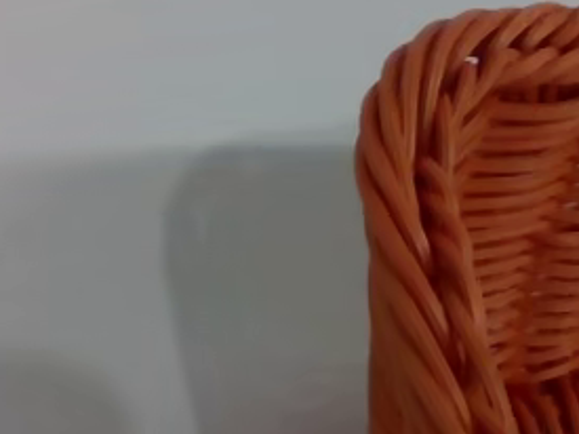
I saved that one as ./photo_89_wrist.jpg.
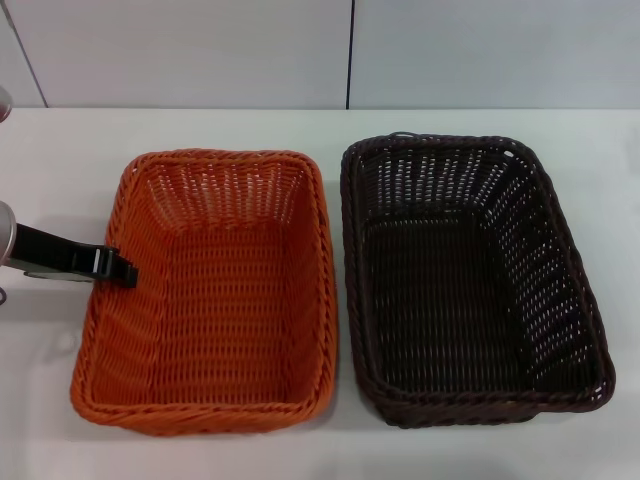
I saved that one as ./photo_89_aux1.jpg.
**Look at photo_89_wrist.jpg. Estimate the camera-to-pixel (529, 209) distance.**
Pixel (529, 209) sits about 24.2cm away.

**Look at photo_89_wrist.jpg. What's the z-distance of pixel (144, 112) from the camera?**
30.0cm or so.

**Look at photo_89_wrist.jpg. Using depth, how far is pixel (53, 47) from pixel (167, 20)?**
3.1cm or so.

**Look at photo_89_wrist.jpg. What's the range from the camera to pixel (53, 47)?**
The camera is 30.1cm from pixel (53, 47).

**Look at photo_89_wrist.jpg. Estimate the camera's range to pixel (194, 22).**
The camera is 31.9cm from pixel (194, 22).

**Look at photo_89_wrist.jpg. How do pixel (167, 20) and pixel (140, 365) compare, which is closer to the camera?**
Going with pixel (140, 365).

